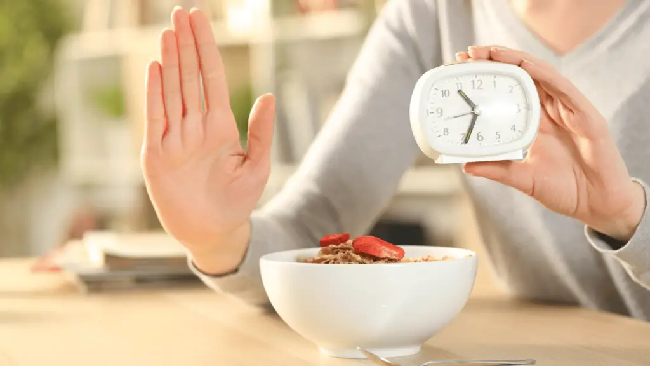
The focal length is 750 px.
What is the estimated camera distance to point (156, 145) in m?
0.77

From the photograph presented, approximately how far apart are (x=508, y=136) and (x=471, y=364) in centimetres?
21

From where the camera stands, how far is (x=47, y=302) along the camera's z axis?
1.05m

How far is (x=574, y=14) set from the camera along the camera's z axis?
3.47ft

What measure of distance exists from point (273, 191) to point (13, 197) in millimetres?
1808

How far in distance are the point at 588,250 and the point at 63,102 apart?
3.12 metres

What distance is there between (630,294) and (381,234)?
166 centimetres

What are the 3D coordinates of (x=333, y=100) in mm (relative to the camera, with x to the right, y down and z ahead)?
(30, -288, 2615)

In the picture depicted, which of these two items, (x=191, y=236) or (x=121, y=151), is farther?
(x=121, y=151)

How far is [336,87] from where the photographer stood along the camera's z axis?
2713 mm

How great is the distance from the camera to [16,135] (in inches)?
146

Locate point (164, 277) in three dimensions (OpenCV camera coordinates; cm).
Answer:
(-26, 15, 120)

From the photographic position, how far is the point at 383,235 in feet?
8.91

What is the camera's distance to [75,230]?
2455 millimetres

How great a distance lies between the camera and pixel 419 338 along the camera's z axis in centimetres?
67

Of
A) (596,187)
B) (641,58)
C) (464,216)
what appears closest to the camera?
(596,187)

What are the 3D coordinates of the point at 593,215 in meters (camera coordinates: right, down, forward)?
(0.28, 0.03, 0.77)

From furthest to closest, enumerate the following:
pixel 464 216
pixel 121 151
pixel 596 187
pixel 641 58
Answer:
1. pixel 121 151
2. pixel 464 216
3. pixel 641 58
4. pixel 596 187

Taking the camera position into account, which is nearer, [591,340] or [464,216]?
[591,340]

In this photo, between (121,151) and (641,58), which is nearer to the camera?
(641,58)

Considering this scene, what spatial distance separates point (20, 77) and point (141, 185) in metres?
1.01

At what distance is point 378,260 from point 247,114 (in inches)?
86.7

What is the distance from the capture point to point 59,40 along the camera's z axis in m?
3.88
